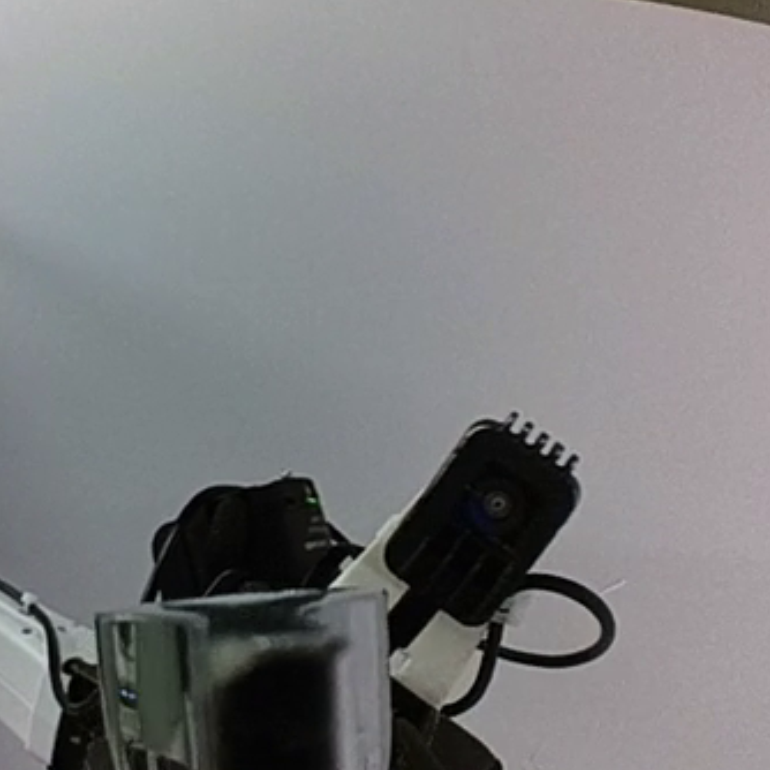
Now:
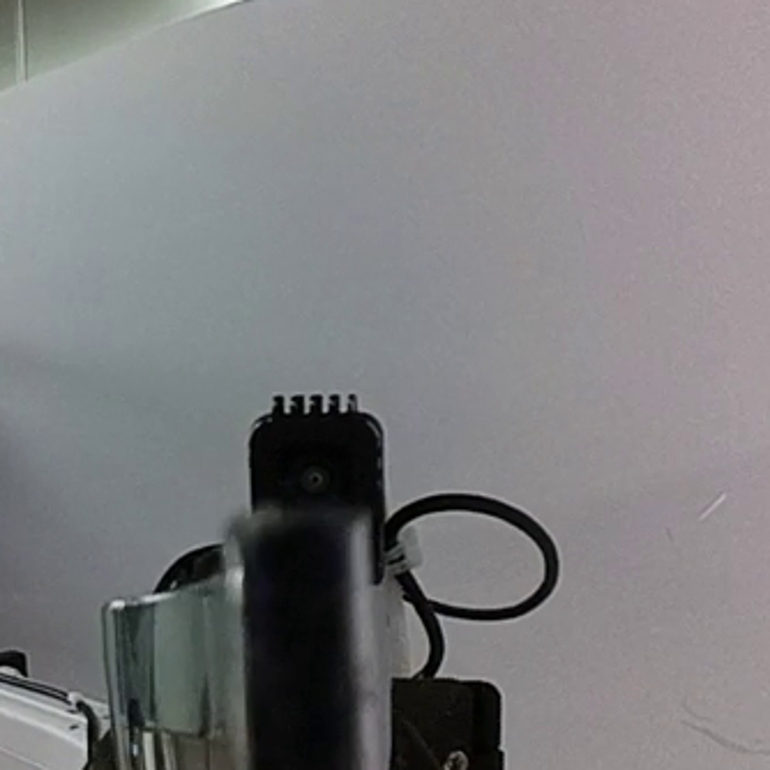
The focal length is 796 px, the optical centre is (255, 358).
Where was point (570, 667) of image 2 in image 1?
hidden
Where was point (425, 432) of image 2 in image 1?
[373, 435]
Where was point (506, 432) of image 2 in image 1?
hidden
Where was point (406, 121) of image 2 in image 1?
[447, 140]
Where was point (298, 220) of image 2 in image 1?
[316, 197]
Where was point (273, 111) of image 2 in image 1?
[324, 86]
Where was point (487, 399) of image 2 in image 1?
[440, 424]
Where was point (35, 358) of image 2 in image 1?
[16, 244]
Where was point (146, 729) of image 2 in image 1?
on the gripper
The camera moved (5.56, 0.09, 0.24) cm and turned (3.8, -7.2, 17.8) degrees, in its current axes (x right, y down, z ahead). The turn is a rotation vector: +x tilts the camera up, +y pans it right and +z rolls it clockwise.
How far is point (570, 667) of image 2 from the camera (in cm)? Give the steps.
Same point in image 1: hidden, so can't triangulate
Depth ≈ 50.2 cm
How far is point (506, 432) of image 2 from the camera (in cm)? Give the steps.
Same point in image 1: hidden, so can't triangulate
Depth ≈ 54.4 cm
